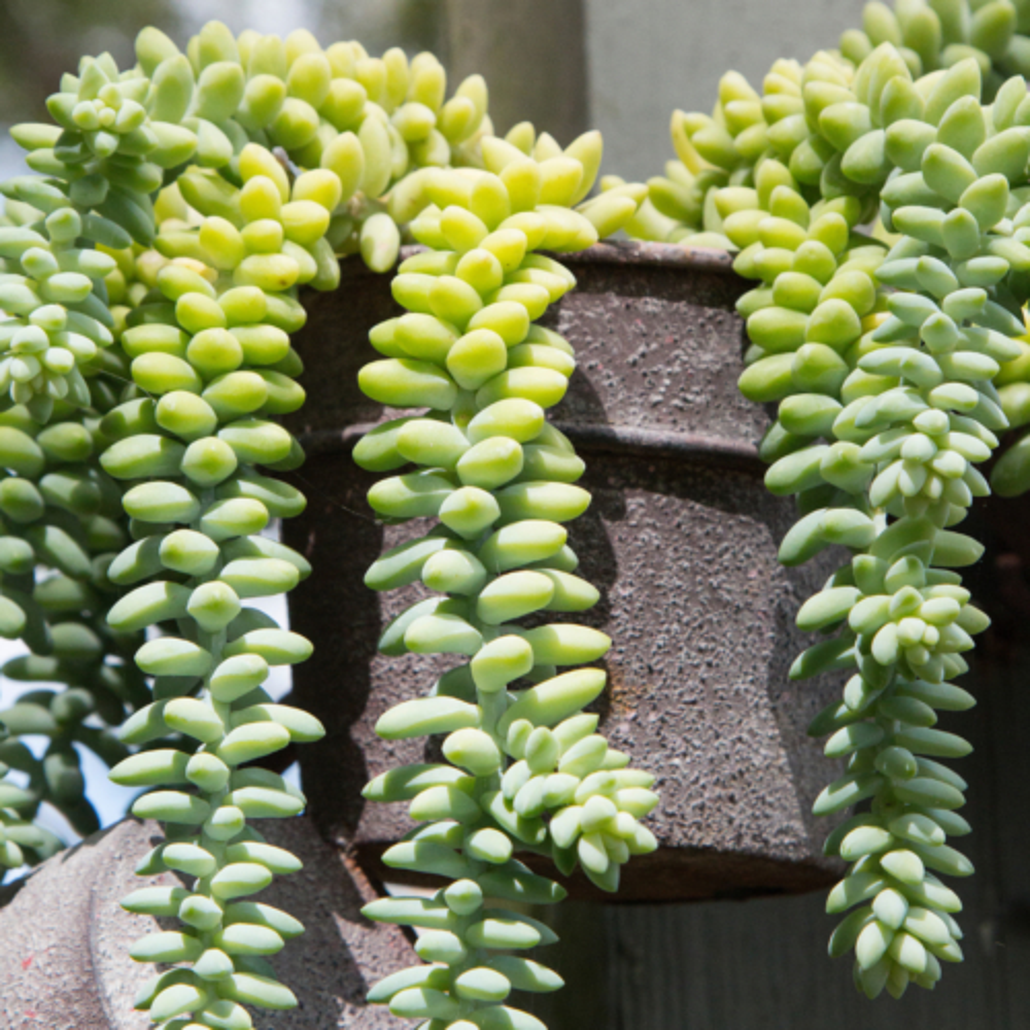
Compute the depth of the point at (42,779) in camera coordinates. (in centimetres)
40.4 centimetres

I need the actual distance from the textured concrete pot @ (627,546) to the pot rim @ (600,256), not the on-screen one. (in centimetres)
6.4 centimetres

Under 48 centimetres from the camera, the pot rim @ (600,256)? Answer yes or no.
yes

